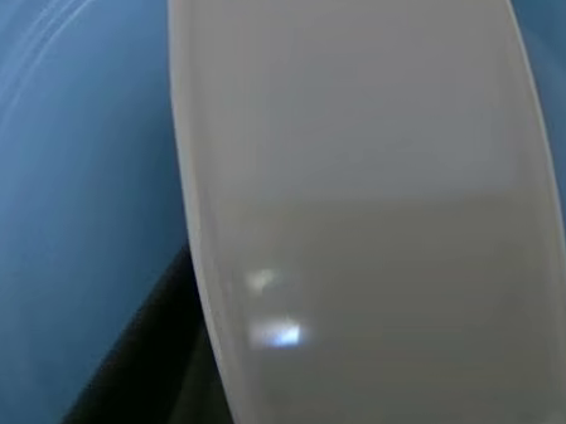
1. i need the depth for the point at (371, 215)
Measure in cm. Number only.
8.9
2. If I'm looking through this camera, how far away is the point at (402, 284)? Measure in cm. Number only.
8.9
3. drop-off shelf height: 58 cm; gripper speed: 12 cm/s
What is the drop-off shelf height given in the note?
58 cm
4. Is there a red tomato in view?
No, there is no red tomato in view.
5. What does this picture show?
It is a blurry close-up of a smooth, shiny whitish-grey surface with curved edges, with blue on both sides and a dark area at the lower left.
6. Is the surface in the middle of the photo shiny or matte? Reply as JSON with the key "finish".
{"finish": "shiny"}
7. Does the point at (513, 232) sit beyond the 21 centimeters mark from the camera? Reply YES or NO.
NO.
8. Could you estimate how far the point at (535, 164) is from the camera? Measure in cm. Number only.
8.8
